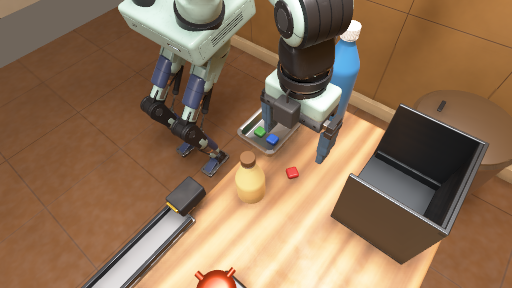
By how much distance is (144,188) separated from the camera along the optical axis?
1.47 metres

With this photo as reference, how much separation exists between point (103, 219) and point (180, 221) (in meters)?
1.05

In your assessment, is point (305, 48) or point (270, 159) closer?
point (305, 48)

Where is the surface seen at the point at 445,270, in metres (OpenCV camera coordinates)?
(0.787, 0.525, 1.196)

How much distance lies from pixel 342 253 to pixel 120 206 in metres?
1.23

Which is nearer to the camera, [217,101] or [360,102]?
[360,102]

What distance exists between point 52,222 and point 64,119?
26.75 inches

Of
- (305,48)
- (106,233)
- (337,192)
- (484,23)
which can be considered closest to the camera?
(305,48)

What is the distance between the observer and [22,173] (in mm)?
1552

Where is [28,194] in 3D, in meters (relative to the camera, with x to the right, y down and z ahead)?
(-1.166, 0.259, 1.477)

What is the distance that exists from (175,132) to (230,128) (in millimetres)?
559

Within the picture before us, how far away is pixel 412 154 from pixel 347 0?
0.37 m

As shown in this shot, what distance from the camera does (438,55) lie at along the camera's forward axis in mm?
1260

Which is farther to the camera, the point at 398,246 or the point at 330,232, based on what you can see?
the point at 330,232

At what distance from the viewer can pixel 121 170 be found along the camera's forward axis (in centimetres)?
153.9

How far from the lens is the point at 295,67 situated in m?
0.33

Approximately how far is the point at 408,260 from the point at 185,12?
31.31 inches

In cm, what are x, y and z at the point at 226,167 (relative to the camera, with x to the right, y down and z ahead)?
(-15.6, 12.4, 152.4)

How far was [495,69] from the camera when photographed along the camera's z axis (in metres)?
1.15

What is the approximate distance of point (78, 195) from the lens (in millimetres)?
1463

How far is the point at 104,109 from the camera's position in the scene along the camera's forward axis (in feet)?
5.91

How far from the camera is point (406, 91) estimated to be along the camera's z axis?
1.48 meters

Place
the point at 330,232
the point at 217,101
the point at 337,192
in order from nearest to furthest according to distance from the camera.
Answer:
the point at 330,232
the point at 337,192
the point at 217,101
